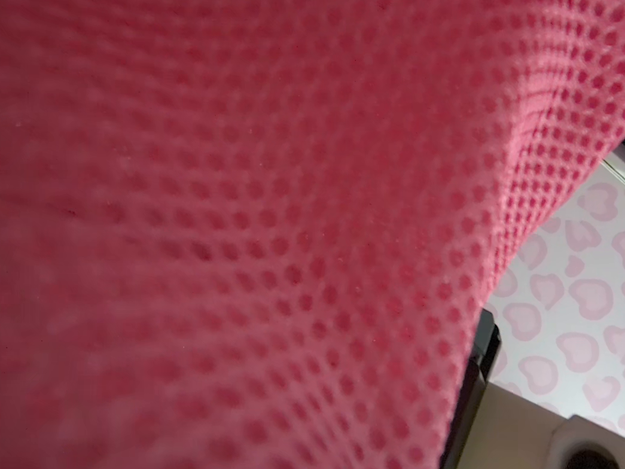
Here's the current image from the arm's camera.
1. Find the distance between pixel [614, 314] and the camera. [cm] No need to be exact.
Close to 65 cm.
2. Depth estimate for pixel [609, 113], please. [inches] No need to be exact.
Pixel [609, 113] sits about 3 in away.
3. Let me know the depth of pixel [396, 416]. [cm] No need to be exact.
Approximately 7 cm.
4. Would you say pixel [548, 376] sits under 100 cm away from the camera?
Yes.
